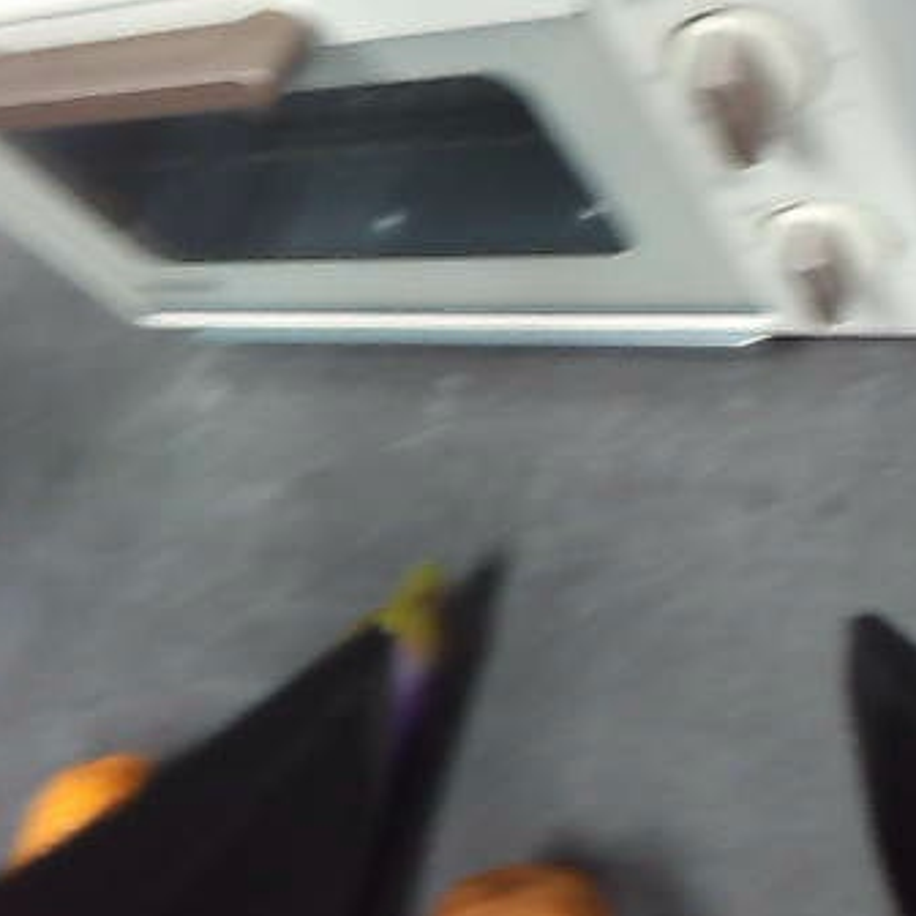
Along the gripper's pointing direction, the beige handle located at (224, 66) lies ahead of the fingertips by 21.6 cm.
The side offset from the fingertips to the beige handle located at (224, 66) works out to 10.1 cm to the left.
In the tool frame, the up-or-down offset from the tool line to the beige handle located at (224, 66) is 2.9 cm up.
